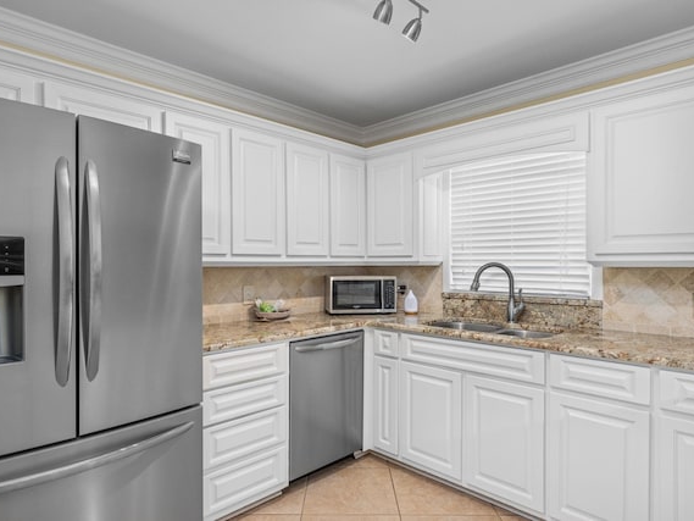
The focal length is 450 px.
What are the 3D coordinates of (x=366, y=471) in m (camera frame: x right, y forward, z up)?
(0.12, 2.91, -1.35)

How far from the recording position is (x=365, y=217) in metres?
3.54

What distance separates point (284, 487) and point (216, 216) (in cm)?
160

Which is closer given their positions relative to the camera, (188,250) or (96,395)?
(96,395)

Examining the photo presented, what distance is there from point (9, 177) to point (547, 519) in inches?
107

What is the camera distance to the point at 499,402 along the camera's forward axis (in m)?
2.44

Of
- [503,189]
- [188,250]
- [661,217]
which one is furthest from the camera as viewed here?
[503,189]

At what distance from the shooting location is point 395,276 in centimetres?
379

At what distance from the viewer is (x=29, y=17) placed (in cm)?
220

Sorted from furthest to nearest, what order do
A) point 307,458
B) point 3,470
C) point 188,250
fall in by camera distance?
1. point 307,458
2. point 188,250
3. point 3,470

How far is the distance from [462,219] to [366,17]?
165 cm

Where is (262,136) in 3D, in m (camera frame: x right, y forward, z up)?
(-0.53, 2.83, 0.78)

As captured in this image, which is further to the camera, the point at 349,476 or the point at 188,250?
the point at 349,476

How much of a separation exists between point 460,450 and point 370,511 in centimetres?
61

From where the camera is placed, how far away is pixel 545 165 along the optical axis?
298 centimetres

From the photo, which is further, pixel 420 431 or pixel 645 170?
pixel 420 431

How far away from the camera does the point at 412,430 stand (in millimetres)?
2844

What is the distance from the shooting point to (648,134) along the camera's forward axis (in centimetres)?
226

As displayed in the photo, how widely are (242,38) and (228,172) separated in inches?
28.5

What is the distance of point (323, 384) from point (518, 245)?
161 centimetres

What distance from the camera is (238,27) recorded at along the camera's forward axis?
2.33 meters

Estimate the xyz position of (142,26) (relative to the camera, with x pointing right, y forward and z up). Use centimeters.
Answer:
(-105, 230, 120)

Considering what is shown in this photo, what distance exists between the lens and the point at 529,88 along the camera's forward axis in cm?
302
